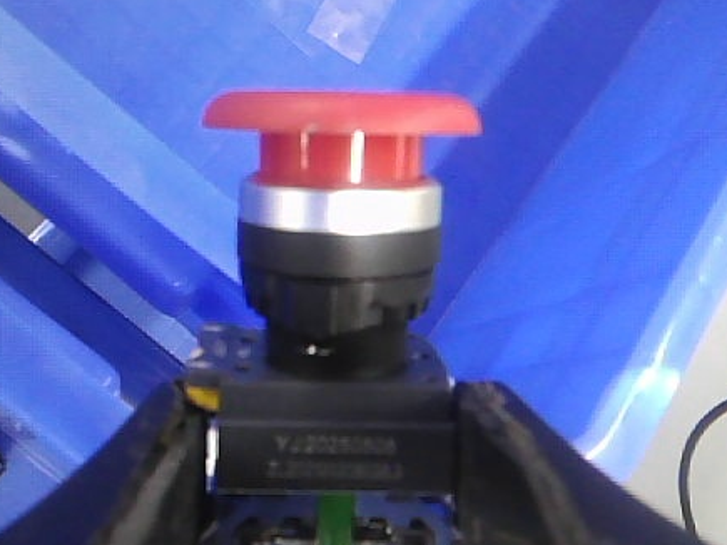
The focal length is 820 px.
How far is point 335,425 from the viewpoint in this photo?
108 mm

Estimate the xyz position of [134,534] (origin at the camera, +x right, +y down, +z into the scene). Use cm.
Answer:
(-2.3, 2.6, 8.1)

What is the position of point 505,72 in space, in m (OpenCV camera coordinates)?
(0.072, -0.102, 0.421)

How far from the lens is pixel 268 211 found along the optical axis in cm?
10.5

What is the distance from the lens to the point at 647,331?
0.723ft

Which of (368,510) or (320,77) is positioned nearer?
(368,510)

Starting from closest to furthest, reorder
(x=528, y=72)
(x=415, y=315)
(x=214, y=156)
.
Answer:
(x=415, y=315) → (x=214, y=156) → (x=528, y=72)

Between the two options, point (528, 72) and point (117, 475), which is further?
point (528, 72)

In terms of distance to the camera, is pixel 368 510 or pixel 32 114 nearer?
pixel 368 510

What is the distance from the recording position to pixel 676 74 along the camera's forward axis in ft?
1.158

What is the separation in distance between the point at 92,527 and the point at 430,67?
0.360 meters

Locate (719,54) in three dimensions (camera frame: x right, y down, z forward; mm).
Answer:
(137, -84, 323)

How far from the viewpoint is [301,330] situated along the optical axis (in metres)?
0.108

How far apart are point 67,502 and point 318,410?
3.5 cm

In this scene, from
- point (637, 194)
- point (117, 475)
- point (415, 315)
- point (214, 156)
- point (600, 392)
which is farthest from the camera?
point (214, 156)

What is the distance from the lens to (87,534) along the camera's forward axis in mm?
75

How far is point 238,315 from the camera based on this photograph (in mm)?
204

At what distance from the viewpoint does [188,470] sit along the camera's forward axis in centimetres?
10.2

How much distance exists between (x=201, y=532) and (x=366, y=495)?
0.076 feet

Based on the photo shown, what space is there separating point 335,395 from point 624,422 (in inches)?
4.96

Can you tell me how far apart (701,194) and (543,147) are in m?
0.171

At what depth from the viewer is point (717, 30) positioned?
34.6 centimetres

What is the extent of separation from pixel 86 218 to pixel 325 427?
11.1cm
